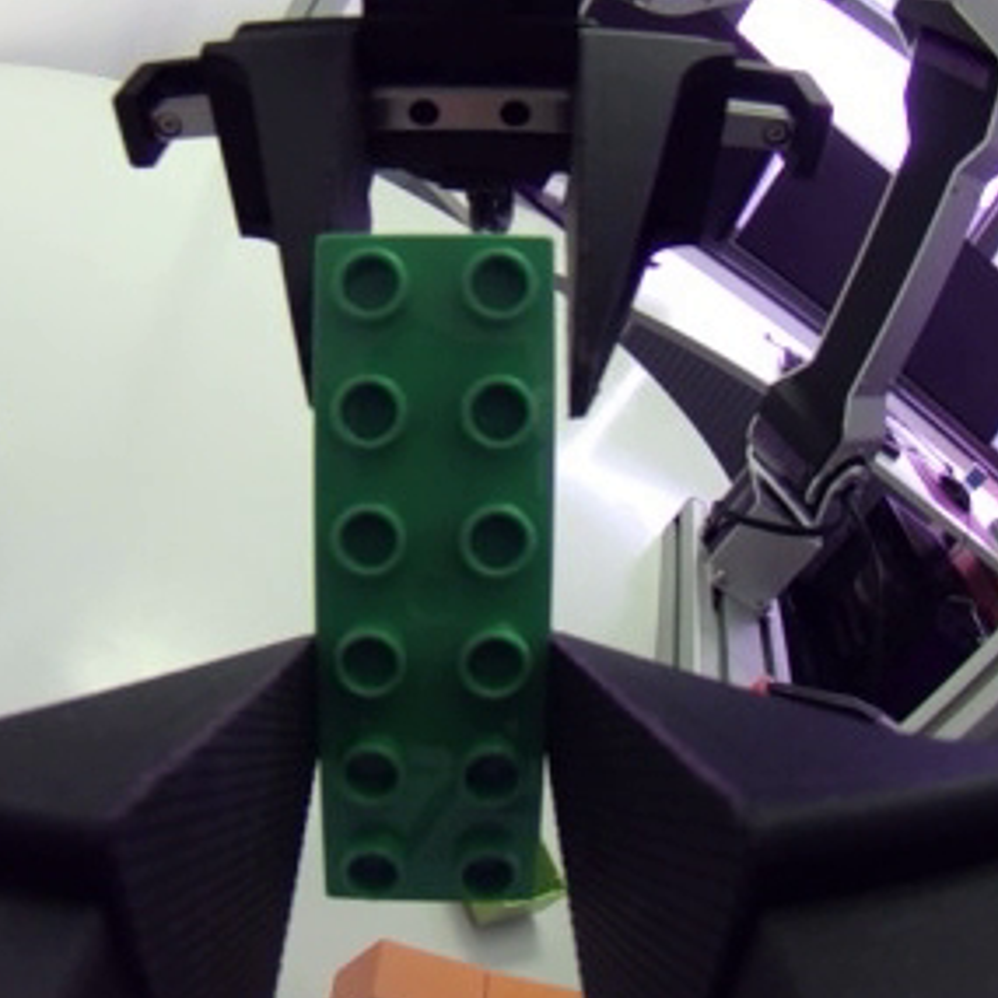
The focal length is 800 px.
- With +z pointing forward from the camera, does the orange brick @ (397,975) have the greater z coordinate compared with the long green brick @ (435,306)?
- Yes.
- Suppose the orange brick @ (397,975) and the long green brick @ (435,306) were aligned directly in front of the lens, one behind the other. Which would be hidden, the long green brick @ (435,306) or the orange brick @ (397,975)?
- The orange brick.
